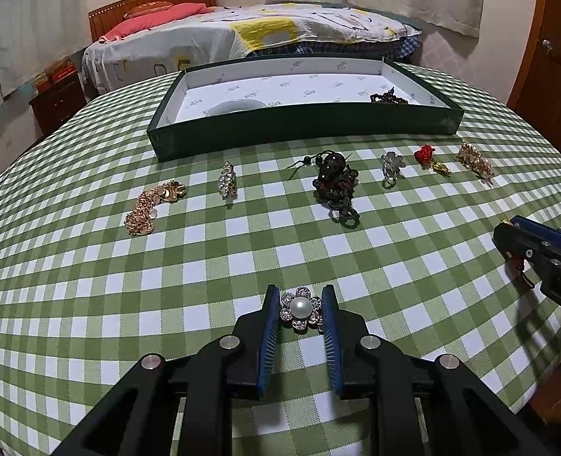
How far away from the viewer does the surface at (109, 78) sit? Estimated at 1.102 m.
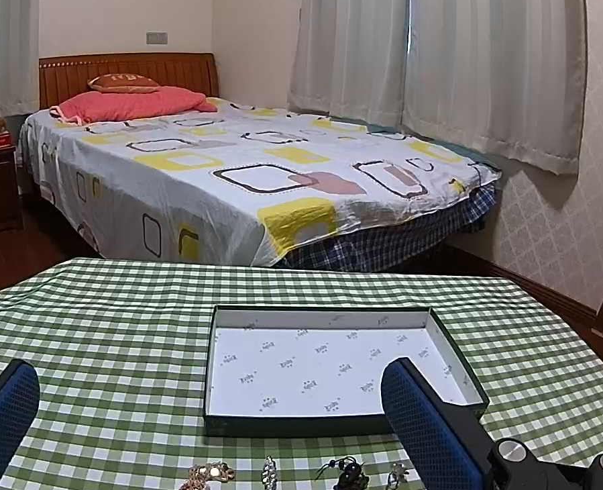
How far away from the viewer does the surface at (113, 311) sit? Estimated at 0.572 m.
